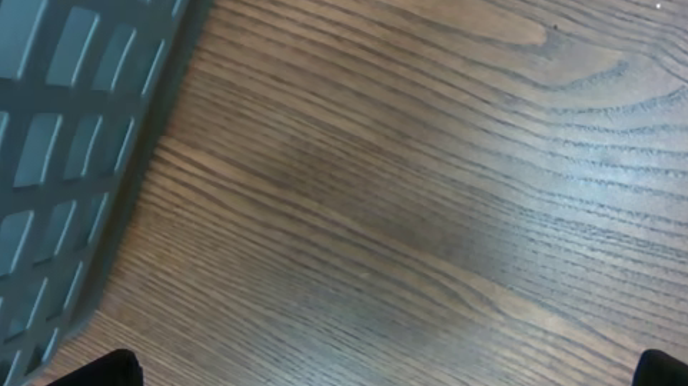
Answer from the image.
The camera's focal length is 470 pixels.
Input: Is the grey plastic basket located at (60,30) located on the left relative to the gripper in this image?
Output: Yes.
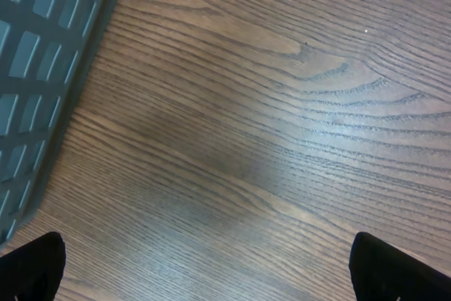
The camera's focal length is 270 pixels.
Input: Is the grey plastic basket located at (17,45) located on the left relative to the gripper in this image?
Output: Yes.
